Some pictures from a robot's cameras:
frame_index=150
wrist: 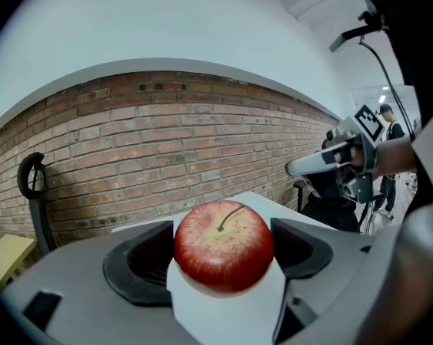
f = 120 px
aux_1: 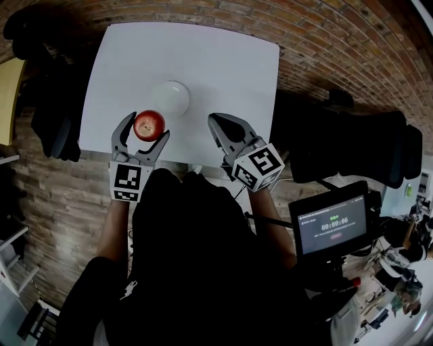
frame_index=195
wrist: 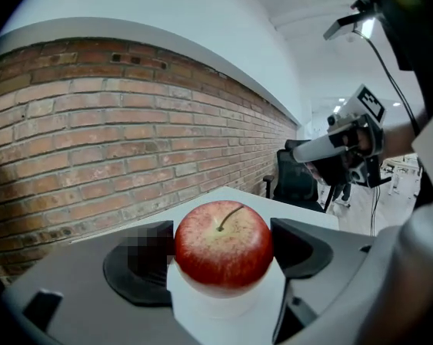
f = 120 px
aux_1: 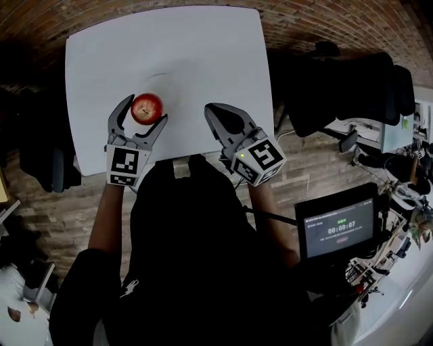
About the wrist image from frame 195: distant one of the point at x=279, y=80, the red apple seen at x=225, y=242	The point at x=279, y=80.
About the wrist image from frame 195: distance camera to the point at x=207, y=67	484 mm.
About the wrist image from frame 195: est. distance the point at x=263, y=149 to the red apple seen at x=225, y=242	1125 mm.
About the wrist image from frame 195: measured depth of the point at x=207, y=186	622 mm.
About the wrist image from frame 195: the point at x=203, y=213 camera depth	77 mm.
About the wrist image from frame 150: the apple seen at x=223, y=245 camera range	72 mm.
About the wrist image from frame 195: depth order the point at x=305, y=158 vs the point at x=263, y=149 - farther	The point at x=263, y=149.
